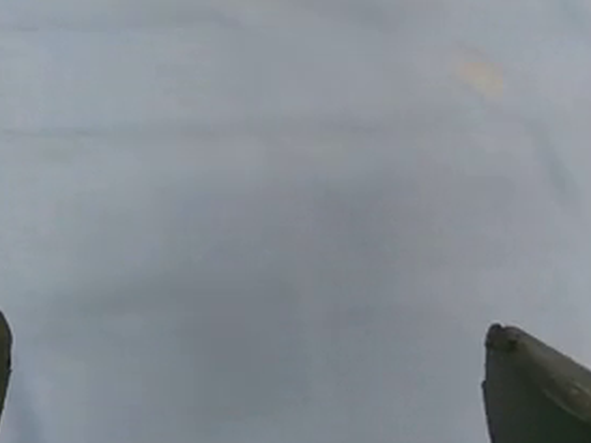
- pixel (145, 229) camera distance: 26.6 cm
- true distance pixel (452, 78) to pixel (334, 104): 4.5 cm
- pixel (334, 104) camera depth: 28.3 cm
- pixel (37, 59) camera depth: 25.4 cm
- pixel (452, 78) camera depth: 29.5 cm
